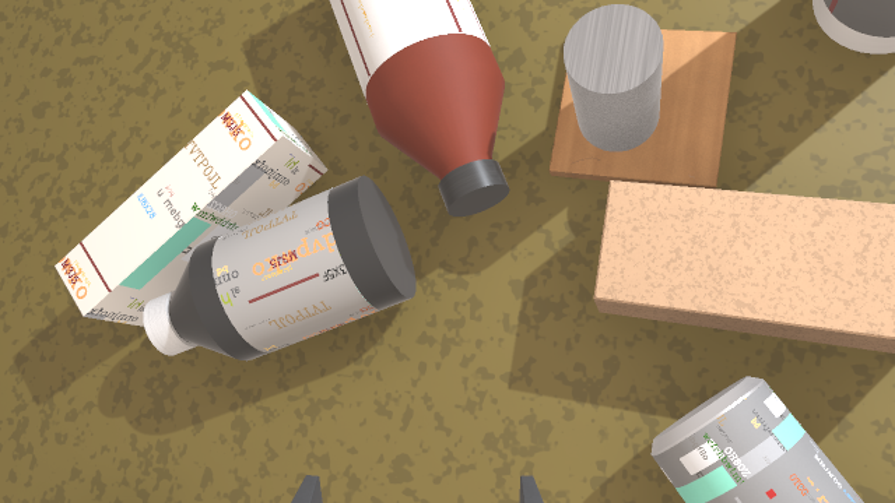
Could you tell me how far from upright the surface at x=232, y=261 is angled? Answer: approximately 79°
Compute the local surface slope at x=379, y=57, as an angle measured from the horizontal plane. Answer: approximately 27°
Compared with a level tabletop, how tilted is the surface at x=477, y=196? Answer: approximately 89°
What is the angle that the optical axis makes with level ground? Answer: approximately 70°
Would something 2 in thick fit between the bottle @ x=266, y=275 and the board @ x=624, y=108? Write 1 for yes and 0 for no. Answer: 1
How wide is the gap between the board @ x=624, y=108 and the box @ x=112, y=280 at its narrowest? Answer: approximately 5 in
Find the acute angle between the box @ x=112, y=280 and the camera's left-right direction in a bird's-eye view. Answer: approximately 39°
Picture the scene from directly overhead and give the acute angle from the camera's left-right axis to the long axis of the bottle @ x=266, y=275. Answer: approximately 18°
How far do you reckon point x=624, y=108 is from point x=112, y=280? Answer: approximately 10 in
